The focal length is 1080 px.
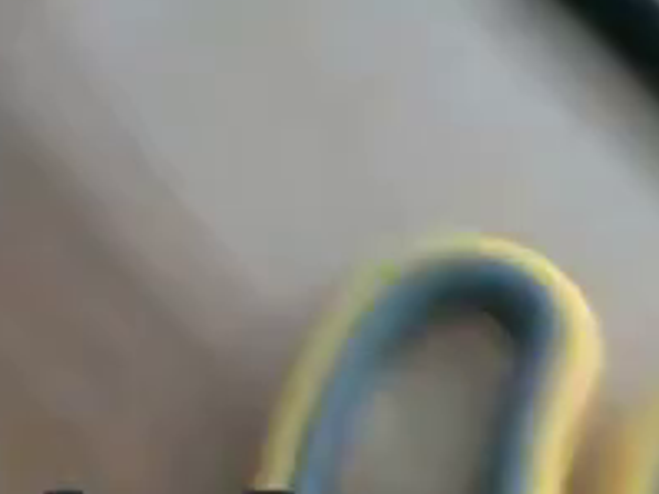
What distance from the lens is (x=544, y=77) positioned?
12.9cm

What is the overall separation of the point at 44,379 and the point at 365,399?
31 millimetres

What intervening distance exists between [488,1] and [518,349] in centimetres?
4.5

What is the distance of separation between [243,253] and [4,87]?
33mm

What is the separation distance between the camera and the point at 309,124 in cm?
12.1

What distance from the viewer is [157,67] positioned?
0.399 feet

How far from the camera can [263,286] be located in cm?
11.0

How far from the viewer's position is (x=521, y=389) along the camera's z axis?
0.348 feet

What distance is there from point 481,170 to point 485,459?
0.032m

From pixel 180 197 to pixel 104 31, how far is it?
24mm

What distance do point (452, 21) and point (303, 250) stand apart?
3.6 cm

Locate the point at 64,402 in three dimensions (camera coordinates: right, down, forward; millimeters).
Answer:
(-25, 15, 99)

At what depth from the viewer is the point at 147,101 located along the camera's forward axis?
0.119 m

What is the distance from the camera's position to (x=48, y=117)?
116mm

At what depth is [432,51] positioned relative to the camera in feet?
0.422

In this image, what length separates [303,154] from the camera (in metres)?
0.119

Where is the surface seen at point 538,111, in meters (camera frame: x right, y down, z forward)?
(0.021, -0.014, 0.127)

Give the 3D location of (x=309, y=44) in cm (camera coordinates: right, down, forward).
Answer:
(-0.3, -2.3, 12.7)
